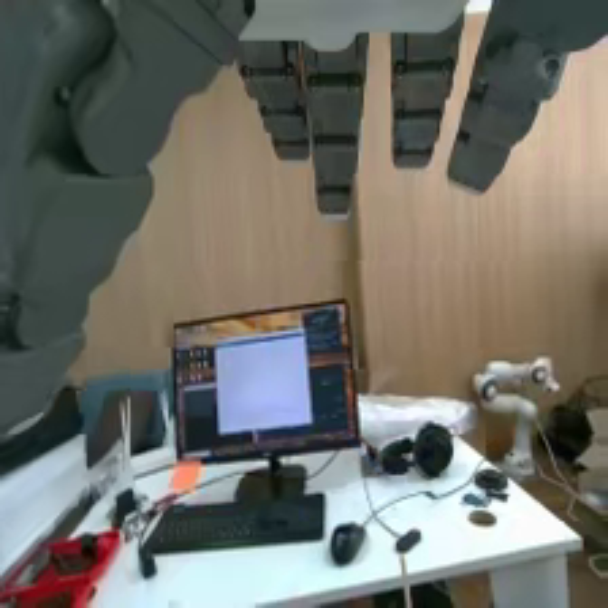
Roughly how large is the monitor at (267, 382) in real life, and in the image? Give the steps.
True size ~ 52.3 cm
Edges: (175, 390), (354, 375)
Size in the image = sqrt((354 - 175)**2 + (390 - 375)**2) = 180 px
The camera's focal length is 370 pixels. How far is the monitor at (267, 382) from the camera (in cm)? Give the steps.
Distance = focal length * true size / size in the image = 370 * 52.3 / 180 = 107.5 cm
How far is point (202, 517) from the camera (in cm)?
95.5
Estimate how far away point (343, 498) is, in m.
0.986
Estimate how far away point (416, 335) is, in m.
2.604
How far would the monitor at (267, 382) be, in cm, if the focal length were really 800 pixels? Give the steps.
Distance = focal length * true size / size in the image = 800 * 52.3 / 180 = 232.4 cm
